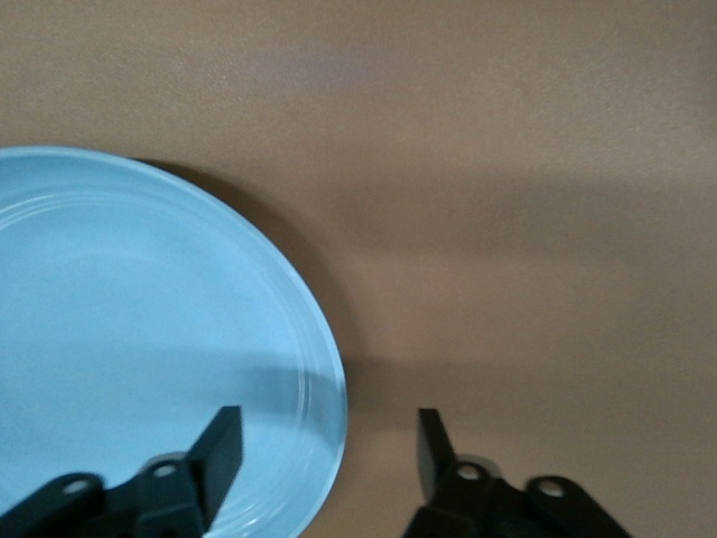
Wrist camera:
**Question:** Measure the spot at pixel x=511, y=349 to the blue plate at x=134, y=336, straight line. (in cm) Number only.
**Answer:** 16.2

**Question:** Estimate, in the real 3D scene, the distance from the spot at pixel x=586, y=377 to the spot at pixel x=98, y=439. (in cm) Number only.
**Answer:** 22.3

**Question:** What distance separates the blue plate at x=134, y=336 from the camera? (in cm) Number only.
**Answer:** 18.3

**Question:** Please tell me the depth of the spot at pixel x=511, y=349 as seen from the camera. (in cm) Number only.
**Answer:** 19.0

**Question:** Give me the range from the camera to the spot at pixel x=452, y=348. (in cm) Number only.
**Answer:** 19.0

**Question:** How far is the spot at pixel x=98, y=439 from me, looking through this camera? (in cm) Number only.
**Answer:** 19.5

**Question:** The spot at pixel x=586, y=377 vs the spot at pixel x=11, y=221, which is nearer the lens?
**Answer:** spot at pixel x=11, y=221

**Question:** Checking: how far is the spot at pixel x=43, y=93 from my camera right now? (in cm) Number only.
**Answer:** 16.1

